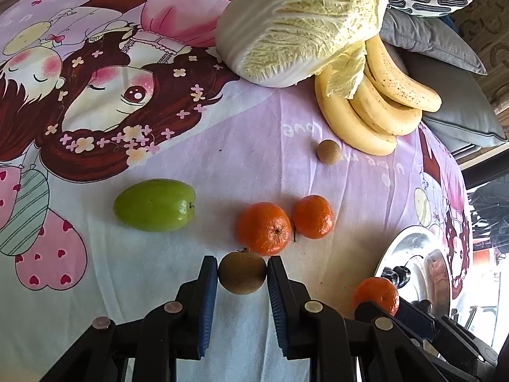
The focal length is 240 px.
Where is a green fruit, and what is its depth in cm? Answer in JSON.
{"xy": [155, 205], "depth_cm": 14.0}
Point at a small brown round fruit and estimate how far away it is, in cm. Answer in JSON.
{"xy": [242, 272], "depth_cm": 11.7}
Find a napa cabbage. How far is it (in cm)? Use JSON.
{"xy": [302, 15], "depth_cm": 12.4}
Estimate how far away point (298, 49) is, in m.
0.15
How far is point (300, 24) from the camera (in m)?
0.13
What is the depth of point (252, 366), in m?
0.15
